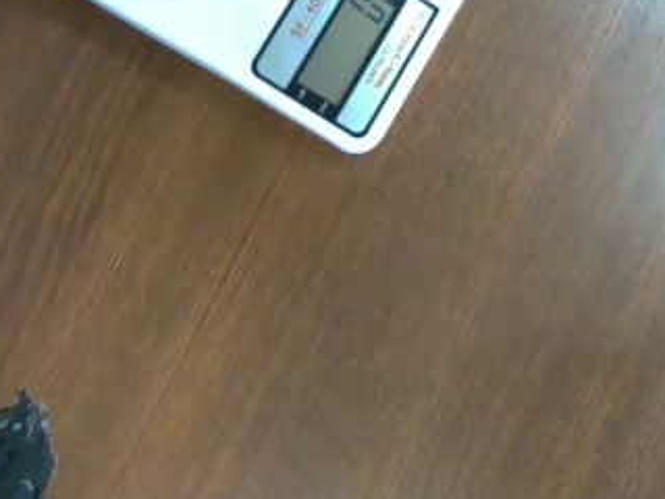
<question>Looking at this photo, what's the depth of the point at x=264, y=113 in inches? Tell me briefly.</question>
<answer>Estimated at 11.8 inches.</answer>
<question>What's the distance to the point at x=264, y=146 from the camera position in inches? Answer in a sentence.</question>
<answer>That's 11.8 inches.</answer>
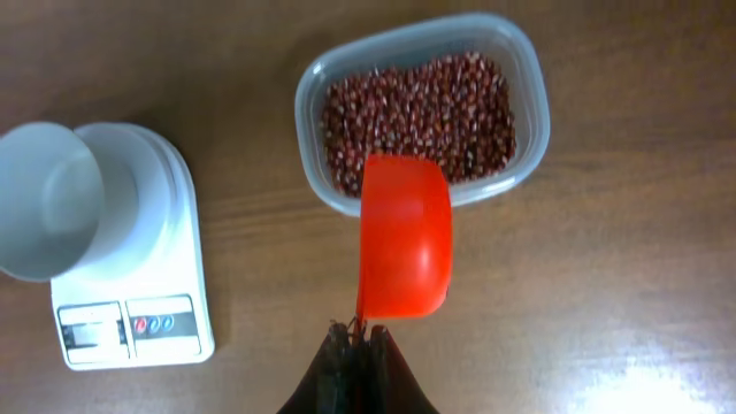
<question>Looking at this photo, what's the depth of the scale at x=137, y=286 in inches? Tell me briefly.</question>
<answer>Estimated at 13.1 inches.</answer>
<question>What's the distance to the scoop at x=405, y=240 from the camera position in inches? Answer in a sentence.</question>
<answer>That's 3.7 inches.</answer>
